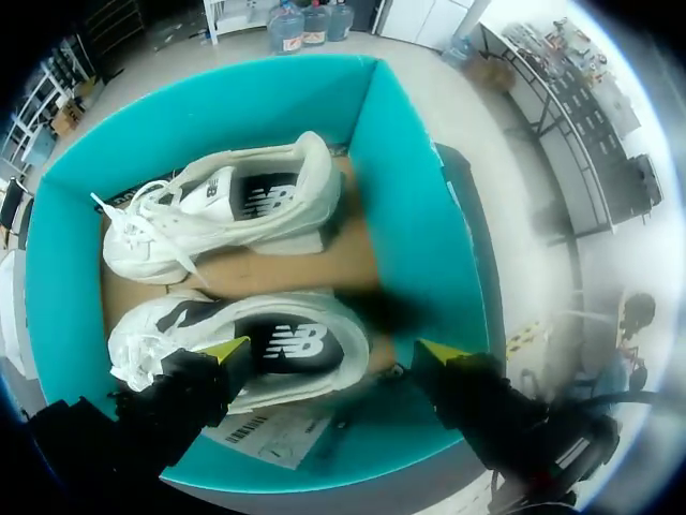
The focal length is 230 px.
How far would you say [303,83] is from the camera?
0.147 m

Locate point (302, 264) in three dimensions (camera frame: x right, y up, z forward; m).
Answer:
(-0.036, -0.006, 0.242)

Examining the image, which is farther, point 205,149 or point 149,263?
point 205,149

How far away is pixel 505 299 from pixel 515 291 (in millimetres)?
129

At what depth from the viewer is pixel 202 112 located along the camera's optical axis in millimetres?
143

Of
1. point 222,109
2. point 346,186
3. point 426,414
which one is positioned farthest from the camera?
point 346,186

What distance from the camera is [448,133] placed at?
130.4 cm

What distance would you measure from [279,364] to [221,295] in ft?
0.339

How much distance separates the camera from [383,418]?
139 mm

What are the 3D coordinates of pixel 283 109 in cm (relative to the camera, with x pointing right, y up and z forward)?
(-4.9, 13.9, 17.5)

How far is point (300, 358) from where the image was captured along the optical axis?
180mm

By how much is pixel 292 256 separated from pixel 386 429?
189 mm

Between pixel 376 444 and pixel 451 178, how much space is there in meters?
0.352

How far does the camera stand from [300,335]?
0.607 ft

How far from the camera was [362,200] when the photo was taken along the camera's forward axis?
25.4 centimetres

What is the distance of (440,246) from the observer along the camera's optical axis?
0.433 ft

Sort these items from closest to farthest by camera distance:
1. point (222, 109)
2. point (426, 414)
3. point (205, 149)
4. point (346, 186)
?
point (426, 414) → point (222, 109) → point (205, 149) → point (346, 186)

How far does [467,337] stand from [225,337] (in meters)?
0.163

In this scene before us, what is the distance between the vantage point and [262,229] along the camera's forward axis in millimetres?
159

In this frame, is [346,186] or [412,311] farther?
[346,186]

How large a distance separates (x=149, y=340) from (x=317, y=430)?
0.507ft

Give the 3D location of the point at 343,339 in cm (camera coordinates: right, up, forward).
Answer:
(0.4, -4.9, 13.3)

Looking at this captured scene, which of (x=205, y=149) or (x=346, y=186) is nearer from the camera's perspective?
(x=205, y=149)
